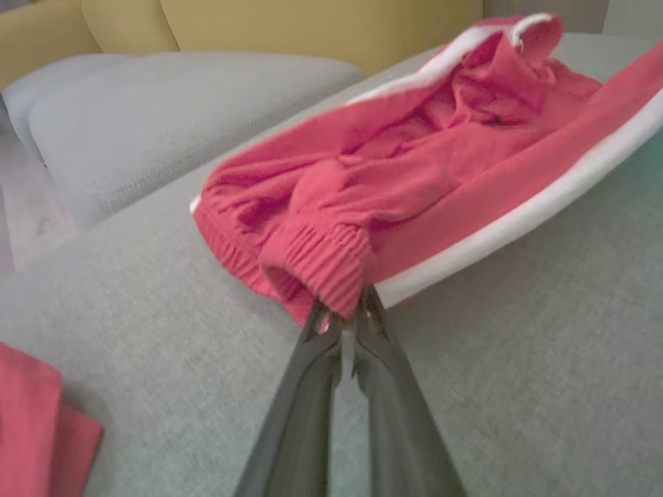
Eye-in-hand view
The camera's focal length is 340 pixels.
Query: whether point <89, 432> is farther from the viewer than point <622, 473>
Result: yes
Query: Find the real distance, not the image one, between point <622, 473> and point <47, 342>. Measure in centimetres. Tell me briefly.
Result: The estimated distance from point <47, 342> to point <622, 473> is 26.9 centimetres.
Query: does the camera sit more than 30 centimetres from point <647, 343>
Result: no
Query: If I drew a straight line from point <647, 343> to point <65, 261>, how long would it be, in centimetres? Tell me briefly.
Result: Between point <647, 343> and point <65, 261>, the distance is 35.4 centimetres.
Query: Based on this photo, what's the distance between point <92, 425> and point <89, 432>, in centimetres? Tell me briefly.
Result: A string stretched from point <92, 425> to point <89, 432> would measure 0.3 centimetres.
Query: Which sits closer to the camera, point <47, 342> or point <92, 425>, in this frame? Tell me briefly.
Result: In the comparison between point <47, 342> and point <92, 425>, the closer to the camera is point <92, 425>.
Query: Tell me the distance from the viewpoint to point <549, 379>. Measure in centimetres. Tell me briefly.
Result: Relative to the camera, point <549, 379> sits at a depth of 12.2 centimetres.
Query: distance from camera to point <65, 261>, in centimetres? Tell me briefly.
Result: In camera coordinates, point <65, 261> has a depth of 25.6 centimetres.
